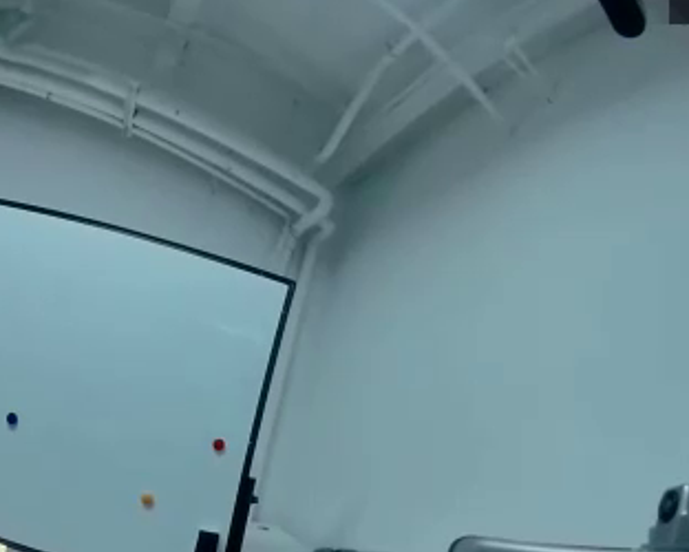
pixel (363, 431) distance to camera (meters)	1.49
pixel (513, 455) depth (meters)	0.93
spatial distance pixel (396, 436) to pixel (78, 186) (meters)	2.19
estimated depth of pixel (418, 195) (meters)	2.06
